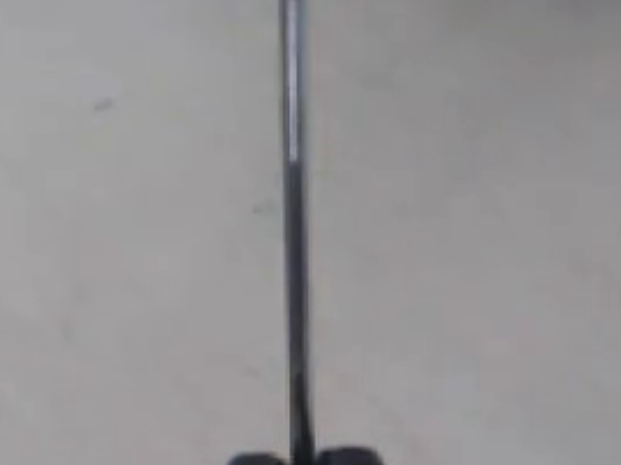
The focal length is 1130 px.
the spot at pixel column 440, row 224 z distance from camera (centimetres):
21.4
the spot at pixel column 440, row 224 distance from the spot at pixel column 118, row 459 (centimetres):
8.3
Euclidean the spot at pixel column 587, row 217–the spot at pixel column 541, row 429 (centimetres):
4.0
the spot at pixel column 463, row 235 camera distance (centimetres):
21.3
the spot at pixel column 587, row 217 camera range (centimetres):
20.6
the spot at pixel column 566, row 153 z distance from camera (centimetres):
20.7
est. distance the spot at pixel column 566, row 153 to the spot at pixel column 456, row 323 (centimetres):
3.7
